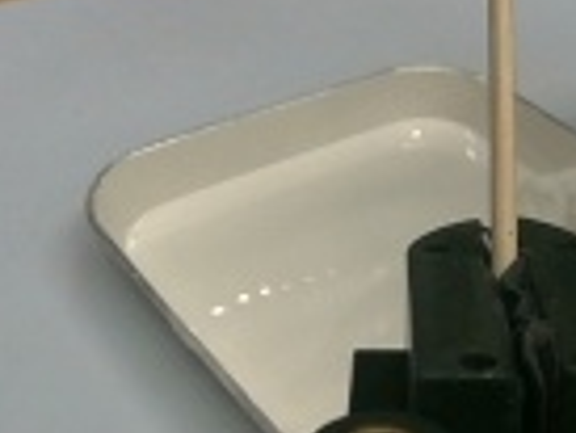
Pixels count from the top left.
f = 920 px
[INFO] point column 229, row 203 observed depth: 29.0 cm
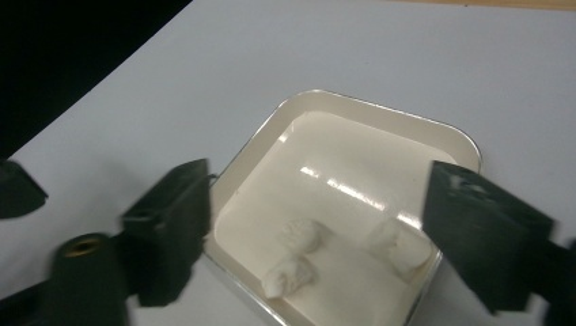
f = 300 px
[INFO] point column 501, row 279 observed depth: 6.8 cm
